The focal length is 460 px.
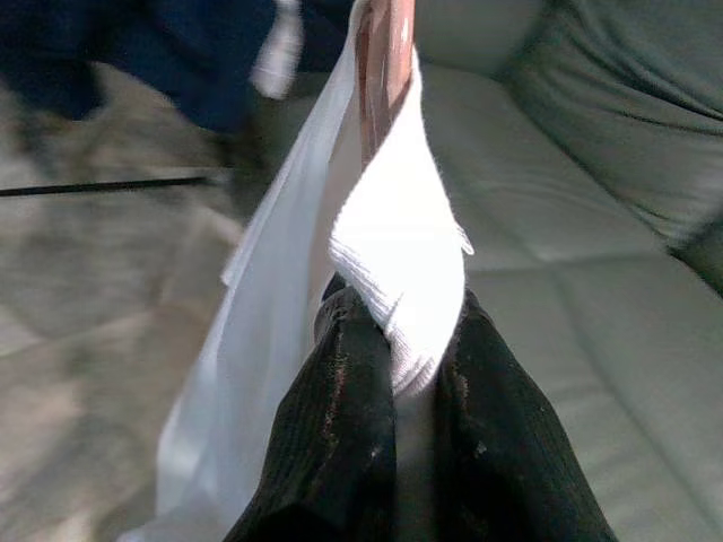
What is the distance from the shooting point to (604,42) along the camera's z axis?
76.1 centimetres

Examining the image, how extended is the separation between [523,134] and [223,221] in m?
0.645

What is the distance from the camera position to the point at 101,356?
781mm

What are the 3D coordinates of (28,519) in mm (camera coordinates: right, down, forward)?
(-434, 330, 592)

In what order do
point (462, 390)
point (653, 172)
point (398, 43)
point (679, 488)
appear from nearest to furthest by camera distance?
point (462, 390), point (398, 43), point (679, 488), point (653, 172)

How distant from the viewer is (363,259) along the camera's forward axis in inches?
2.66

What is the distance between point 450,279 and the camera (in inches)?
2.64

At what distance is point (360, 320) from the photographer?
6.9 centimetres

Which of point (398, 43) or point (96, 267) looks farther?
point (96, 267)

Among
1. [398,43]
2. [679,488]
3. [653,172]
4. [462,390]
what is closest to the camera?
[462,390]

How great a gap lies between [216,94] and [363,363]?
45.6cm

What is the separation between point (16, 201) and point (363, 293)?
1.142 m

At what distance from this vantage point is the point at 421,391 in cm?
6.6

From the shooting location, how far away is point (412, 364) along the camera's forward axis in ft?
0.215

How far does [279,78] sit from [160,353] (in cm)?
54.9

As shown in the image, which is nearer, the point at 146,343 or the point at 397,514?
the point at 397,514

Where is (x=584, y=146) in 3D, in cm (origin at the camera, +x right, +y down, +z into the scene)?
(38.1, -20.5, 78.4)

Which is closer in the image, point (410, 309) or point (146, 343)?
point (410, 309)

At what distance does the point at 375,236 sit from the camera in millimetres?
68

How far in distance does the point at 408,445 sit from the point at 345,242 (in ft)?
0.101

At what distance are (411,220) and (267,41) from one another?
0.427m

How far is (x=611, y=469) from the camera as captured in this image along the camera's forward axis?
0.385m

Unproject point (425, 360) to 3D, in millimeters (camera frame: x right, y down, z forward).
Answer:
(9, 14, 65)
